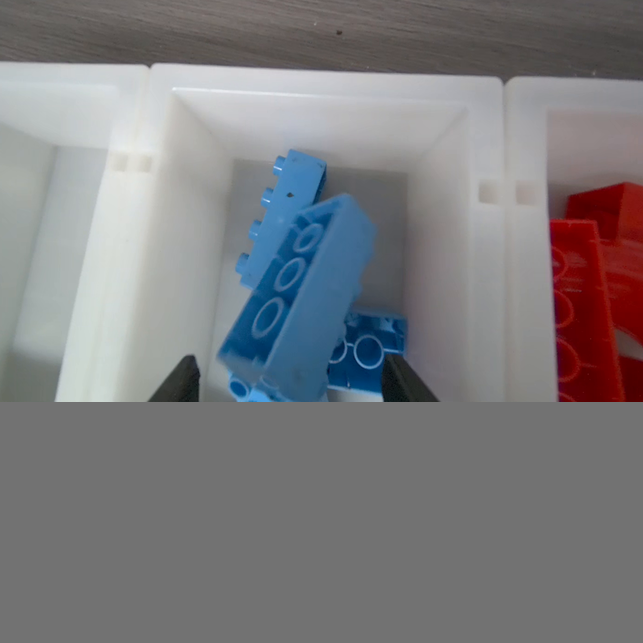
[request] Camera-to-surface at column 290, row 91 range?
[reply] ~102 mm
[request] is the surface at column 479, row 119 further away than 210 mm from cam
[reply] no
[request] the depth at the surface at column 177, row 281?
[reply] ~117 mm
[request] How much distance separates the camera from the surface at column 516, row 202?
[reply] ~95 mm
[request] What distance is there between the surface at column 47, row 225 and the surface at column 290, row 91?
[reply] ~181 mm
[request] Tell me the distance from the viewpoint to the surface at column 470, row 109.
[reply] ~100 mm
